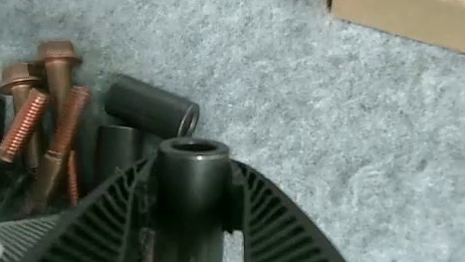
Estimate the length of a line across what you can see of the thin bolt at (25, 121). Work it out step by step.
Physical size: about 3.0 cm
Opposite edges: (4, 160), (42, 91)
Size in pixels = sqrt((42 - 4)^2 + (160 - 91)^2) = 79 px
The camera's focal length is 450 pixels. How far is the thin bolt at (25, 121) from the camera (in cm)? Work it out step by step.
Depth = focal length * physical size / size in pixels = 450 * 3.0 / 79 = 17.1 cm
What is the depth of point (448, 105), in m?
0.16
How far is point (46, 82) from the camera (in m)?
0.19
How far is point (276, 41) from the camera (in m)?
0.18
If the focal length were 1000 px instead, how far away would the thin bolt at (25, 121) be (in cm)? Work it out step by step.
Depth = focal length * physical size / size in pixels = 1000 * 3.0 / 79 = 38.0 cm
